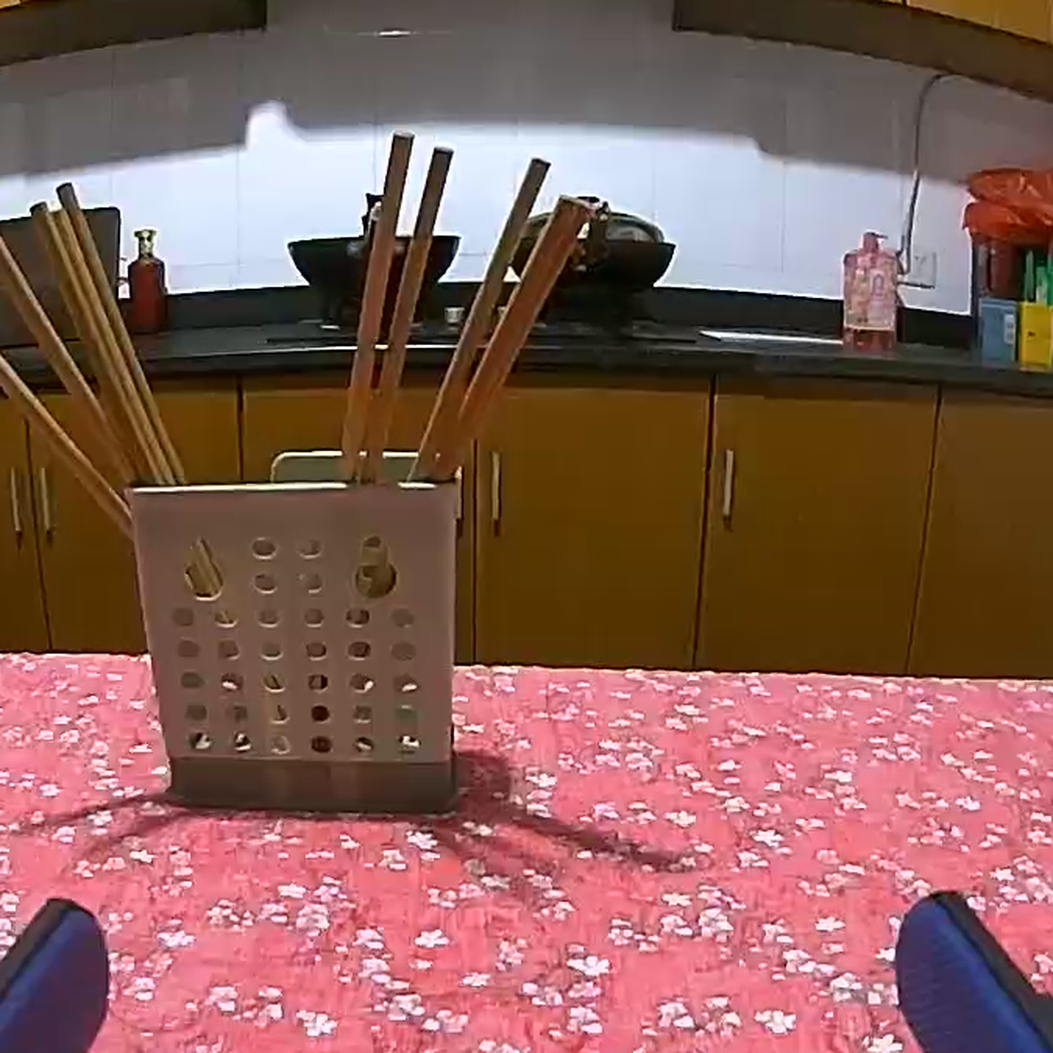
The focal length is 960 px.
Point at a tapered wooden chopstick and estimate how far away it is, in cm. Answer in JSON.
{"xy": [443, 411], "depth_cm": 34.7}
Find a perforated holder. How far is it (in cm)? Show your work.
Location: (304, 677)
Edge pixels: (147, 631), (453, 634)
Size in pixels = √((453 - 147)² + (634 - 631)²) = 306 px
True size ≈ 12.9 cm
Distance from the camera = focal length × true size / size in pixels = 960 × 12.9 / 306 = 40.5 cm
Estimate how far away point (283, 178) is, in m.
1.856
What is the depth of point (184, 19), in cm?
162.0
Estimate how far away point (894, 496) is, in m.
1.574
